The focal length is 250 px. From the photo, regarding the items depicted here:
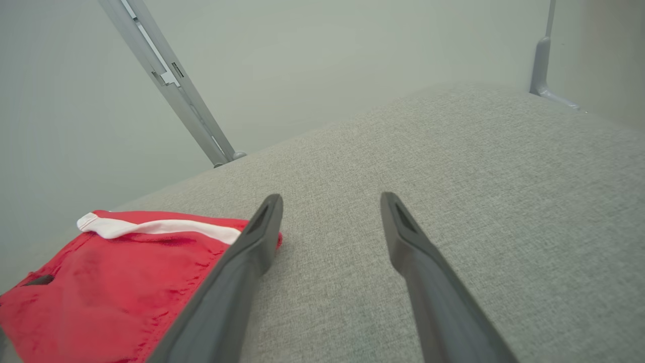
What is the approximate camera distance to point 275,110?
0.667m

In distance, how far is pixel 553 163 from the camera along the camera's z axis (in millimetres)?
187

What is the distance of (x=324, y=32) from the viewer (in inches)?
23.07

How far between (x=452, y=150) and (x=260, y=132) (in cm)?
56.0

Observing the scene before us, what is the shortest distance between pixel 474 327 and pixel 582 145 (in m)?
0.232

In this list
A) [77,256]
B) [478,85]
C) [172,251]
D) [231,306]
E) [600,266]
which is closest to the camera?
[231,306]

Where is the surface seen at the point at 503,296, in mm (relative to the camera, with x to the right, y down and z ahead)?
(96, 62, 129)

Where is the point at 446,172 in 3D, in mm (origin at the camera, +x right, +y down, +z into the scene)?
(106, -7, 210)

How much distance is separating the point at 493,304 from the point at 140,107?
2.458 feet

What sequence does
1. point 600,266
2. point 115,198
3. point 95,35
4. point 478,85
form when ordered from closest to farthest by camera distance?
1. point 600,266
2. point 478,85
3. point 95,35
4. point 115,198

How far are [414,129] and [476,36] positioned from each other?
582mm

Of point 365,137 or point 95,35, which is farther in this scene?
point 95,35

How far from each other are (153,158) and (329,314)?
711mm

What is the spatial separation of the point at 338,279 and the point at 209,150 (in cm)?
63.8

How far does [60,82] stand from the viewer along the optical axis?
532 millimetres

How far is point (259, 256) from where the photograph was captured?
82 mm

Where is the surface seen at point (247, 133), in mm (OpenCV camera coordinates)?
(-208, -129, 693)

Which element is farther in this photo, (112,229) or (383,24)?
(383,24)

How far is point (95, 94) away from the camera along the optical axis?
56.0 cm

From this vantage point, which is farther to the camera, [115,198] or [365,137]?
[115,198]

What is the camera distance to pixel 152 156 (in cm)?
66.6

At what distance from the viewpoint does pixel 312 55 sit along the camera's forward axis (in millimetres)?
608

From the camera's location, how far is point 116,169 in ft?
2.179
